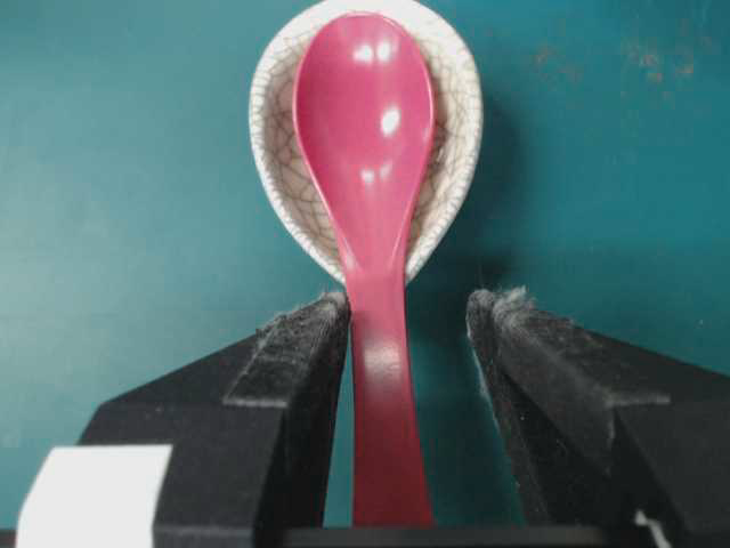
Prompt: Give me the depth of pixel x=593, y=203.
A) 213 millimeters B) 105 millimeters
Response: A

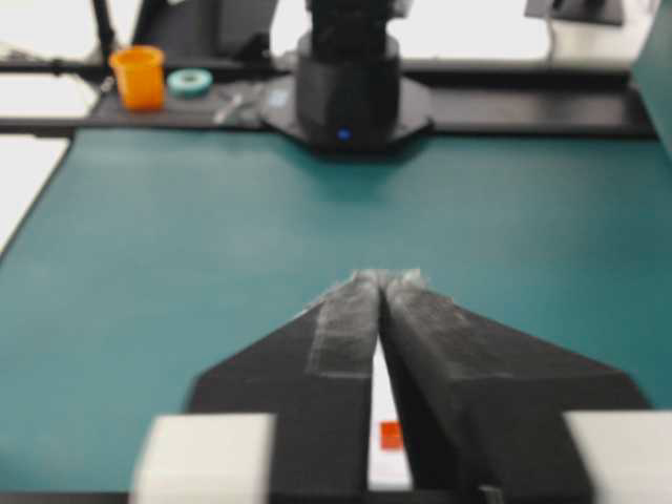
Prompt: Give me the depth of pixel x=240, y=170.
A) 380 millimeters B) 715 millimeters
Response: B

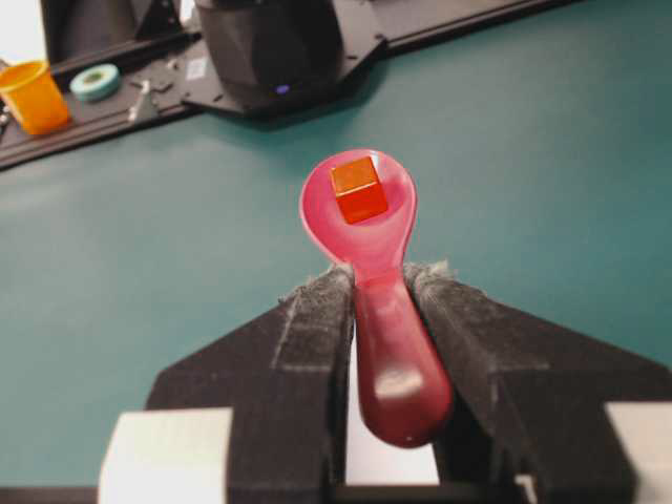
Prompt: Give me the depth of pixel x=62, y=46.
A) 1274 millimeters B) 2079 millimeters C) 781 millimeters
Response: A

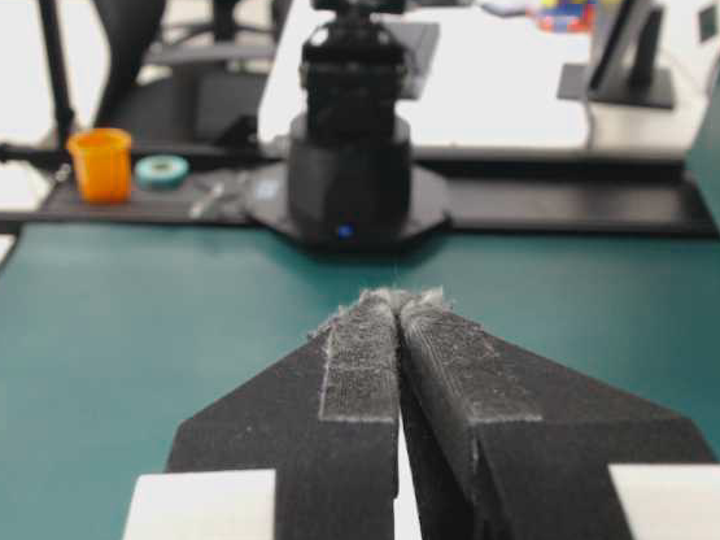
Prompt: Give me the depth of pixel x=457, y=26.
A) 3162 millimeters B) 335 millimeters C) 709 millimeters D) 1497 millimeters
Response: D

